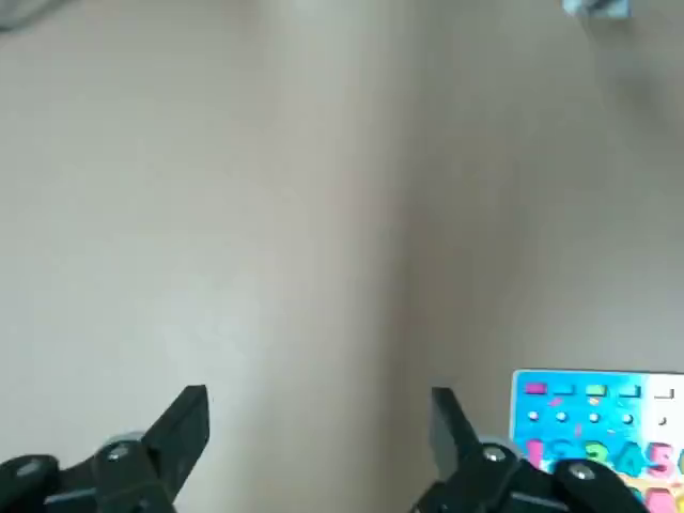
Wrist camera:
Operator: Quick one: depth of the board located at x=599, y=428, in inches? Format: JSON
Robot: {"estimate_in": 18.6}
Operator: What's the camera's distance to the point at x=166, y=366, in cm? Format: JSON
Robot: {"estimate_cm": 48.1}
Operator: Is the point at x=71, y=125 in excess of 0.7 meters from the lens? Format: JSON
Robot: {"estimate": false}
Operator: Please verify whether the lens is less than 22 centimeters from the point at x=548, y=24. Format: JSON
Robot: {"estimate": false}
